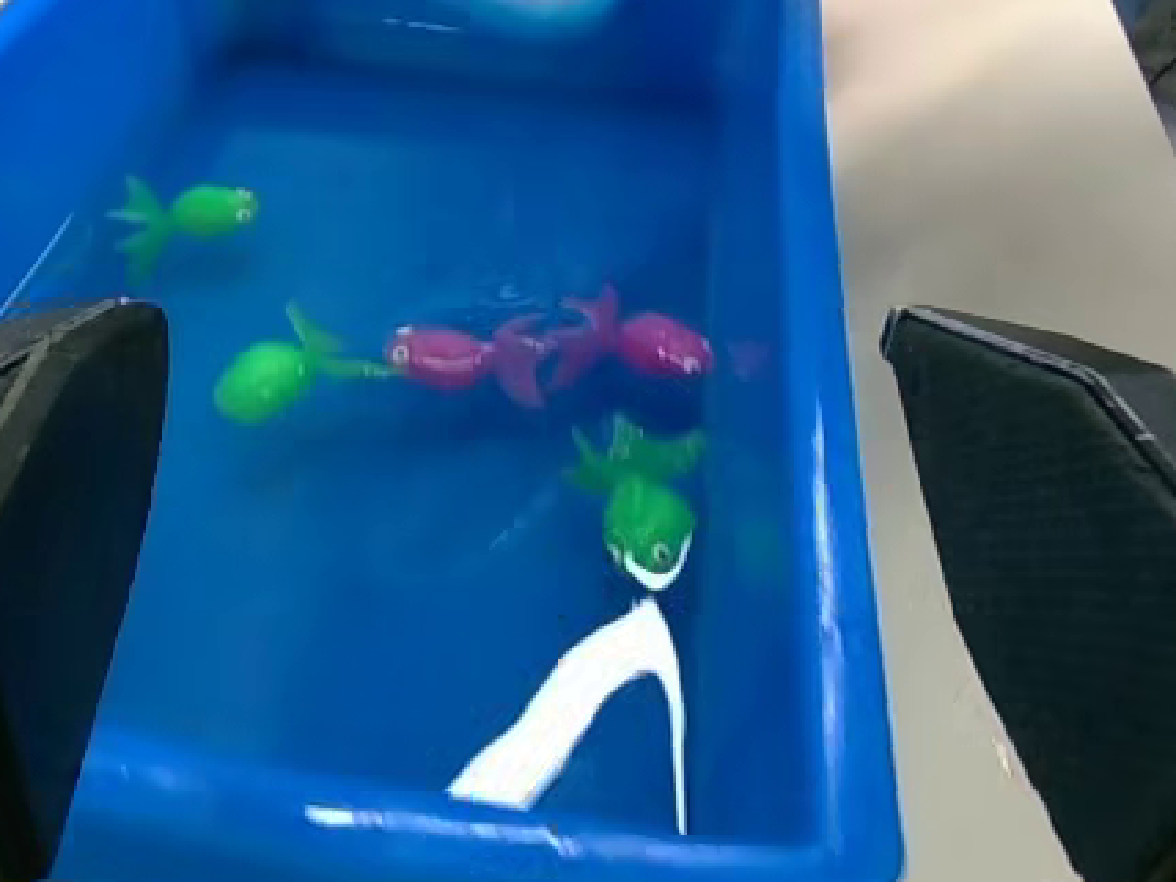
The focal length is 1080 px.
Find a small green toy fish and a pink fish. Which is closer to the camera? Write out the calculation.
Small green toy fish: pixel (210, 210), depth ≈ 28.6 cm
Pink fish: pixel (435, 355), depth ≈ 24.2 cm
Depths: 24.2 < 28.6
Closer to the camera: pink fish
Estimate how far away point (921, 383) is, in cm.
9.5
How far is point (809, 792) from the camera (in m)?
0.131
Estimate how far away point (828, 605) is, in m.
0.146
